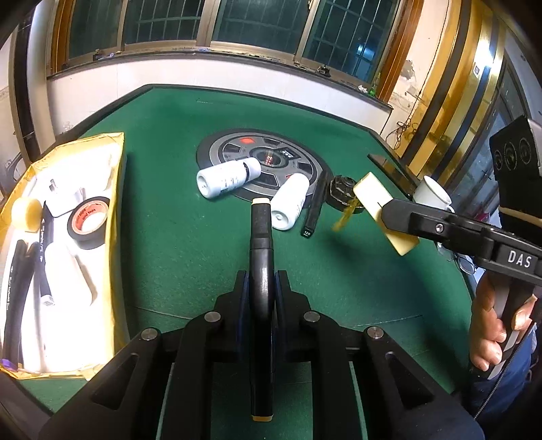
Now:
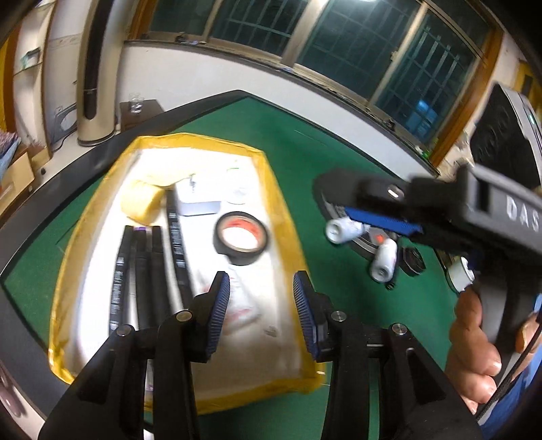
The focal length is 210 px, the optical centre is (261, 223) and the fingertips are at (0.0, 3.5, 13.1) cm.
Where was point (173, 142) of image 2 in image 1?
[53, 157]
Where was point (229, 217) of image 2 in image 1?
[83, 205]
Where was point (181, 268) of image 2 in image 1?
[41, 263]
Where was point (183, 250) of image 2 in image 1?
[44, 248]
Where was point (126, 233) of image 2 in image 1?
[17, 246]
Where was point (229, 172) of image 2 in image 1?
[95, 163]
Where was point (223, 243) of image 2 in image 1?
[75, 231]
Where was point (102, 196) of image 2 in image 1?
[3, 223]
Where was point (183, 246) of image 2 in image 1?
[45, 244]
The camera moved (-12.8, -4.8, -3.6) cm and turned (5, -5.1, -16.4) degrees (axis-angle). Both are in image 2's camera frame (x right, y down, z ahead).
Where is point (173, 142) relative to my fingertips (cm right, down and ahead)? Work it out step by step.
Match in image 1: (53, 157)
Lens distortion: too large to triangulate
Estimated depth: about 24.3 cm
Right of the camera: about -11.5 cm
Down from the camera: about -10.6 cm
From the fingertips = (right, down, depth) - fingertips = (-11.5, -10.6, 24.3) - (0.0, 3.5, 13.1) = (-11.5, -14.1, 11.2) cm
Is that point where the fingertips would close? no
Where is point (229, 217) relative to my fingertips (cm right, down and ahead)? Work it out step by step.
Match in image 1: (83, 205)
Lens distortion: too large to triangulate
Estimated depth: about 21.3 cm
Right of the camera = (x - centre x) * depth / focal length = (229 - 261) * 21.3 / 210 = -3.2 cm
Down from the camera = (y - centre y) * depth / focal length = (217 - 223) * 21.3 / 210 = -0.6 cm
From the fingertips = (right, down, depth) - fingertips = (-3.2, -0.6, 21.3) - (0.0, 3.5, 13.1) = (-3.2, -4.1, 8.2) cm
Is that point where the fingertips would close? no
